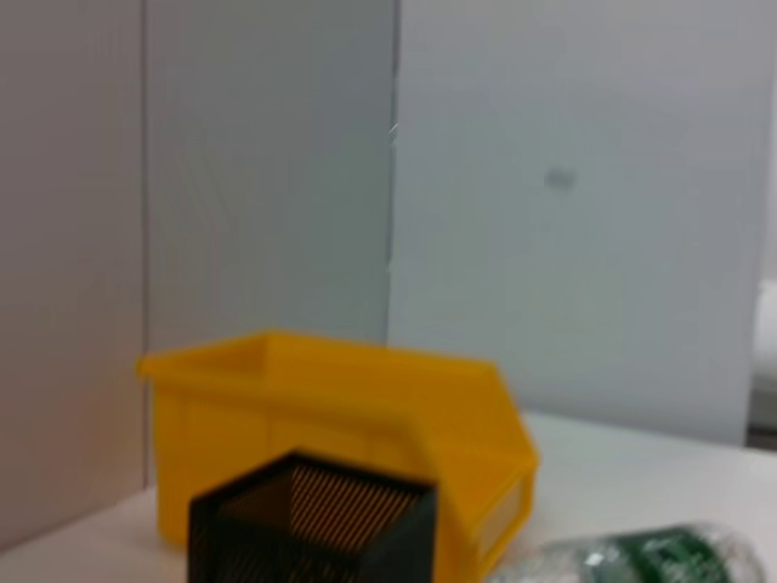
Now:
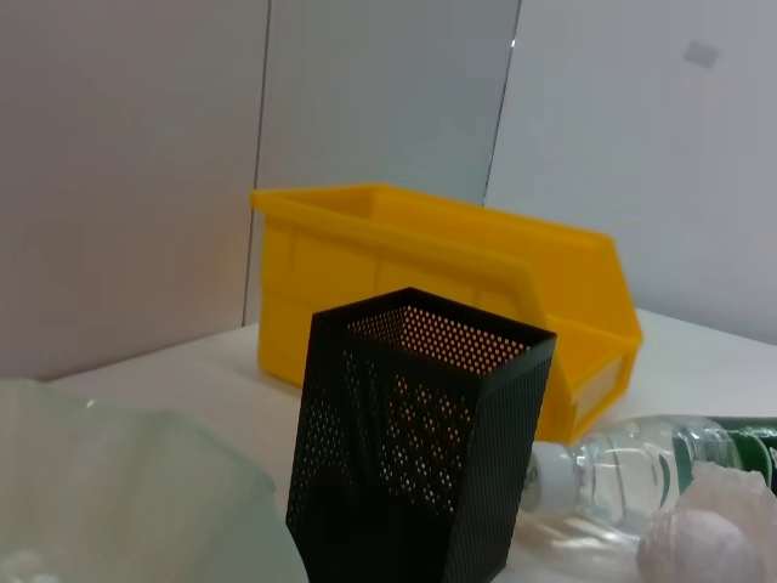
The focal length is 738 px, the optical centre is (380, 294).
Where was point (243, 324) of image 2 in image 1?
[145, 486]
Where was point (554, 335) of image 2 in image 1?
[436, 486]
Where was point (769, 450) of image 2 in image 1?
[664, 565]
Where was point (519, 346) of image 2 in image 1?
[404, 500]
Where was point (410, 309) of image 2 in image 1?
[299, 469]
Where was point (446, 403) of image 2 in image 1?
[330, 574]
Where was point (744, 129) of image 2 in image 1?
[609, 240]
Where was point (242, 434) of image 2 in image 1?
out of view
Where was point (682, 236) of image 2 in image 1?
[571, 342]
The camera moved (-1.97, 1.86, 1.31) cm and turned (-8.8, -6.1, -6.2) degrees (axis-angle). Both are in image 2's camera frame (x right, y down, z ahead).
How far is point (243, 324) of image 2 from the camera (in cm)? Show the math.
Same point in image 1: (145, 486)
Lens distortion: small
Corrected for the turn = (145, 486) rotated by (8.8, 6.1, 6.2) degrees = (221, 344)
Disparity in x = 221 - 243 = -22 px
Pixels from centre = 221 - 380 = -159 px
Depth = (focal length * move right - pixels from centre * move ahead) / disparity = (738 * (-1.97) - (-159) * 1.31) / (-22) = (-1453.86 - (-208.29)) / (-22) = -1245.57 / (-22) = 56.6 cm
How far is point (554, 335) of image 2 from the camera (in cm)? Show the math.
Same point in image 1: (436, 486)
Lens distortion: small
Corrected for the turn = (436, 486) rotated by (8.8, 6.1, 6.2) degrees = (498, 379)
Disparity in x = 498 - 554 = -56 px
Pixels from centre = 498 - 380 = 118 px
Depth = (focal length * move right - pixels from centre * move ahead) / disparity = (738 * (-1.97) - 118 * 1.31) / (-56) = (-1453.86 - 154.58) / (-56) = -1608.44 / (-56) = 28.7 cm
